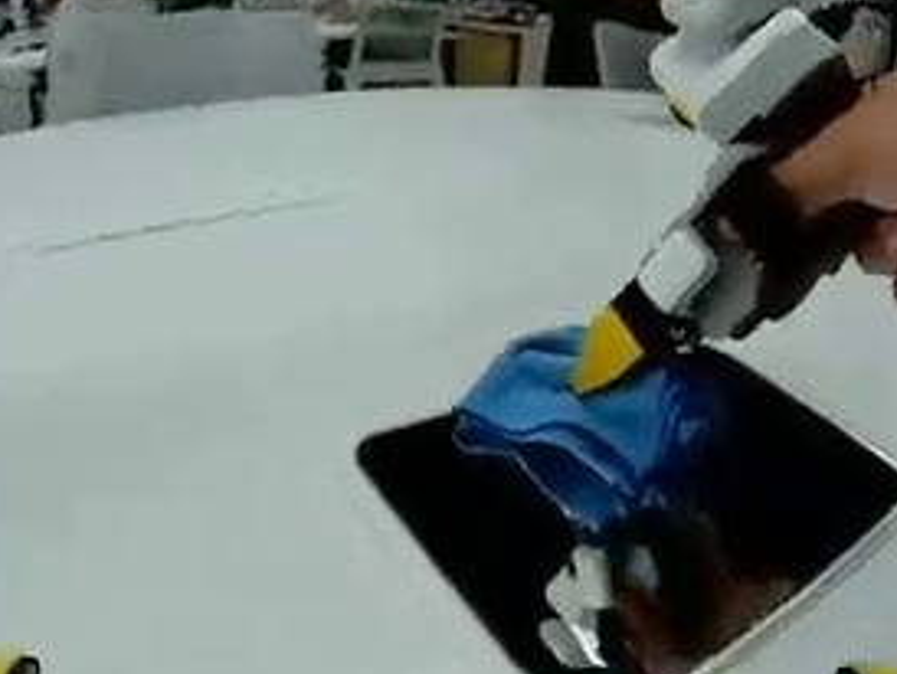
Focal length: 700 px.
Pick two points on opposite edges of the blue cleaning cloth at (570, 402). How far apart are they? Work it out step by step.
Actual size ≈ 10.0 cm
Opposite edges: (502, 354), (684, 483)
Apparent size = √((684 - 502)² + (483 - 354)²) = 223 px
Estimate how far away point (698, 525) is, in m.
0.268
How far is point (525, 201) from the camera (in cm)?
65.8
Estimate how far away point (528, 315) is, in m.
0.434
